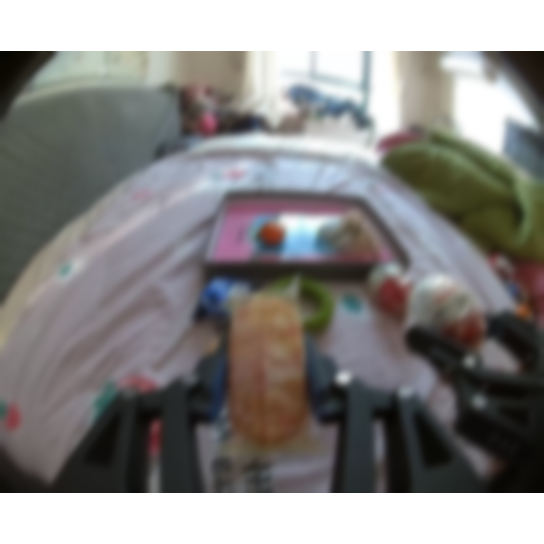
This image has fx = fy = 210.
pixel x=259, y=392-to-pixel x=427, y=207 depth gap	15.2 inches
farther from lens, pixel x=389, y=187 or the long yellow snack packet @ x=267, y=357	Pixel x=389, y=187
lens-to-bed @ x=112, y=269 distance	10.8 inches
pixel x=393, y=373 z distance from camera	6.7 inches
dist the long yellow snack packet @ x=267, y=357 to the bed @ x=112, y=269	12.5 inches
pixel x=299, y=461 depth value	4.8 inches
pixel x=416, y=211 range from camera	18.0 inches
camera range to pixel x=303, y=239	13.2 inches
